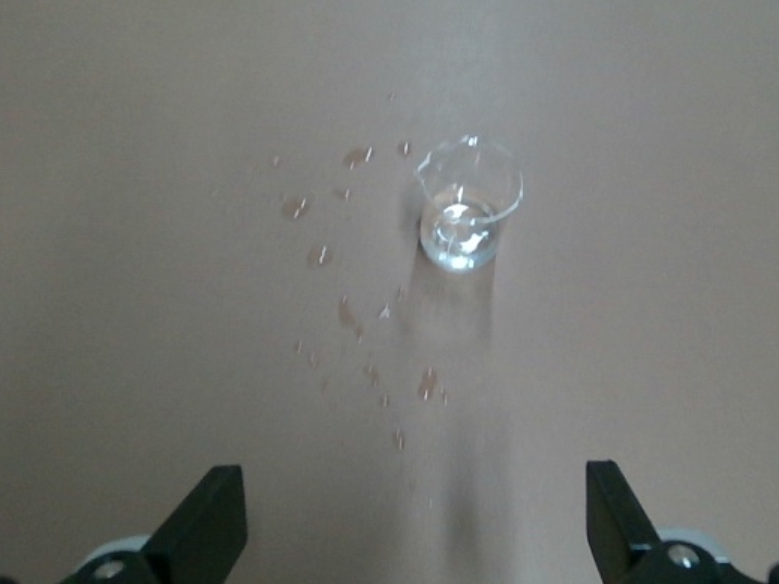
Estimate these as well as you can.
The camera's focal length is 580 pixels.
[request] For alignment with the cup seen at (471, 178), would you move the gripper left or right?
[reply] Right.
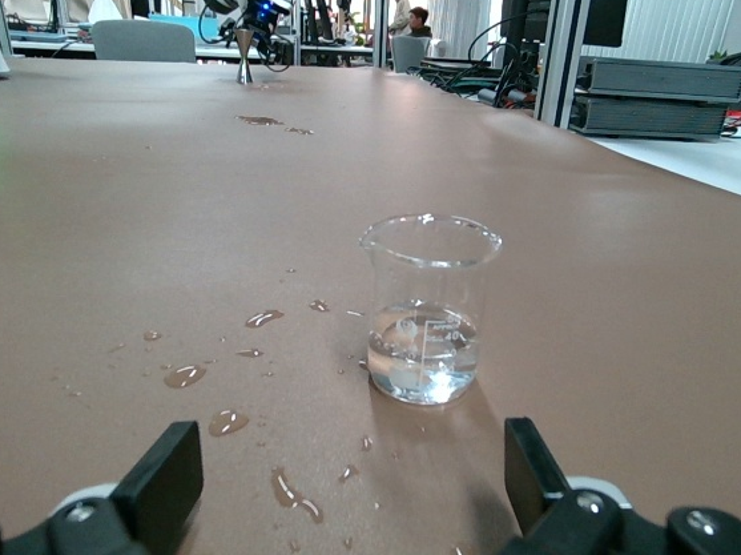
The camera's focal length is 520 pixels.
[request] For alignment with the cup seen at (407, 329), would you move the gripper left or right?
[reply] Right.
